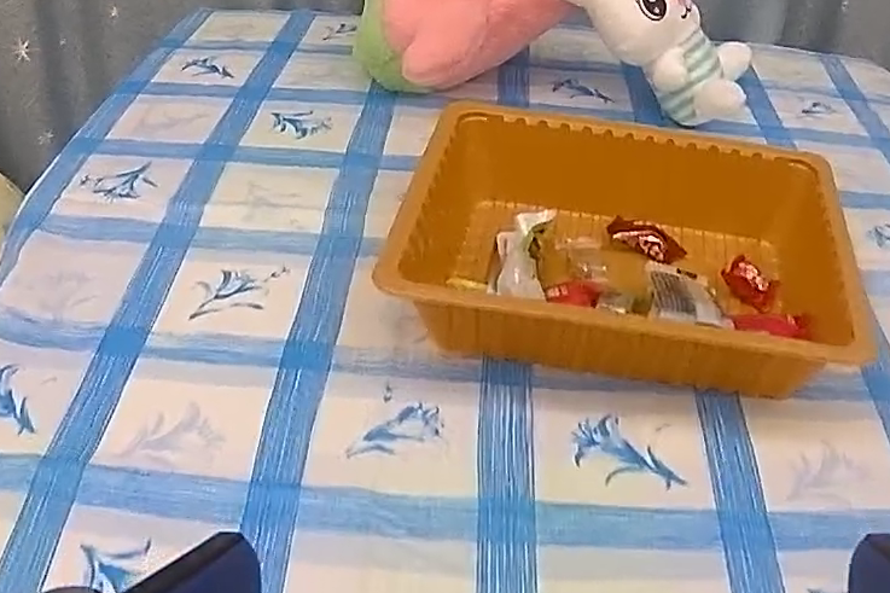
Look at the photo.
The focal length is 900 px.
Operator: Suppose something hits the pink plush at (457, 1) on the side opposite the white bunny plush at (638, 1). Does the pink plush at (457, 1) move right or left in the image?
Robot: Right
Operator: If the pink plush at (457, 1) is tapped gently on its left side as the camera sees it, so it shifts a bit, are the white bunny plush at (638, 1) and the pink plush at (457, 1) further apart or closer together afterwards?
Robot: Closer together
